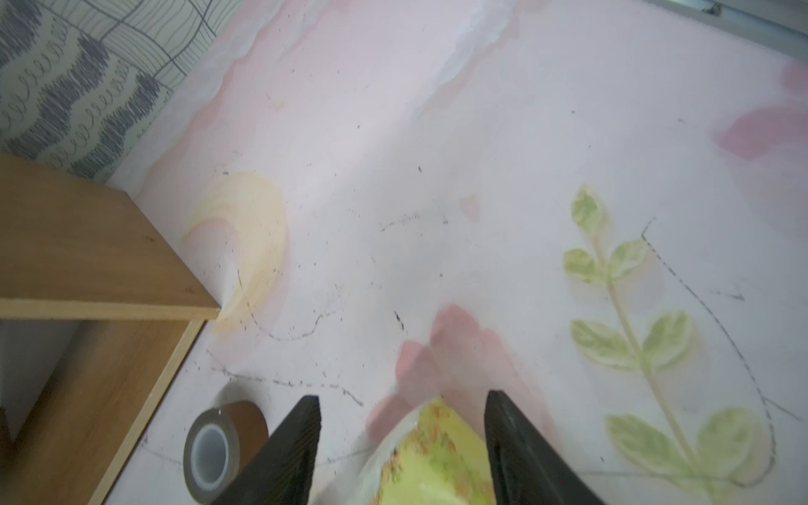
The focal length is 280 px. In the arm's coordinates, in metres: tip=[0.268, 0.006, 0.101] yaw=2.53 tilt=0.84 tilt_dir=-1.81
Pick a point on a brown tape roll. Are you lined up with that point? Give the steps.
Brown tape roll: pixel (228, 435)
Where the gripper would land if it went straight down: (456, 378)
Error right in the picture ~ -0.155 m
Error up in the picture ~ -0.039 m
Picture right, in the arm's axes = (cos(yaw), sin(yaw)) = (cos(2.53), sin(2.53)) = (-0.819, 0.574)
Picture up, in the arm's axes = (-sin(yaw), cos(yaw)) = (-0.574, -0.819)
Move = error right * picture right + error up * picture up = -0.155 * (-0.819, 0.574) + (-0.039) * (-0.574, -0.819) = (0.149, -0.057) m
Goal = tip + move = (0.268, 0.006) + (0.149, -0.057) = (0.417, -0.051) m
Length of the move = sqrt(0.149**2 + (-0.057)**2) = 0.160 m
Lined up (within 0.02 m)? 0.160 >= 0.02, so no
